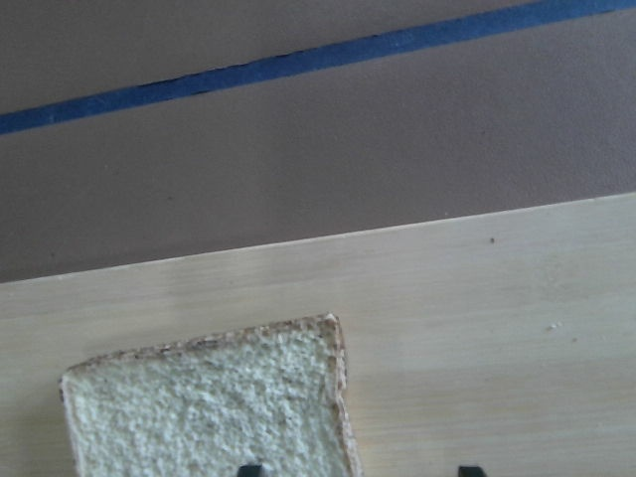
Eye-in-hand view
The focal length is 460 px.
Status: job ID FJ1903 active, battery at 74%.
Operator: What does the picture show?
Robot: A slice of bread lies on a pale wooden surface, next to a grey-brown area crossed by a blue stripe.
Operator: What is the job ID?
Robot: FJ1903
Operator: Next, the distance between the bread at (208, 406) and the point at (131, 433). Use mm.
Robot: 34mm
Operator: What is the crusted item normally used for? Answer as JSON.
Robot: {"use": "eating, for example as toast or in a sandwich"}
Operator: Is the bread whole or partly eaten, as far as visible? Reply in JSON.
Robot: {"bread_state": "no bites visible"}
